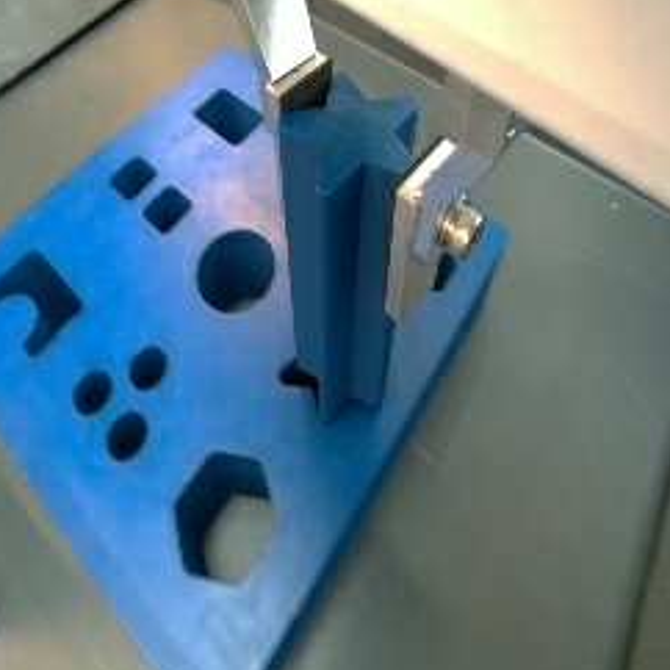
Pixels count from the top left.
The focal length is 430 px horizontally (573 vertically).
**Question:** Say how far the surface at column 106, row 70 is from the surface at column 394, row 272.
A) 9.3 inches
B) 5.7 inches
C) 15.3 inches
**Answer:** C

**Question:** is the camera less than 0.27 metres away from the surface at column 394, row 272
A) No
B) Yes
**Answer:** B

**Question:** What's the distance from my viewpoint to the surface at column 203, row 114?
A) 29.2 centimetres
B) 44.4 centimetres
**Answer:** A

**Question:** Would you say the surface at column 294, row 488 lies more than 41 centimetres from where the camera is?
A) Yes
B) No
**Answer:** B

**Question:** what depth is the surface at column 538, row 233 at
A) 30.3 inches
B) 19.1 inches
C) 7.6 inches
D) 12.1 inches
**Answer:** D

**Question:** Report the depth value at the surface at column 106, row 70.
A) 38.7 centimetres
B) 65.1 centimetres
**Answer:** A

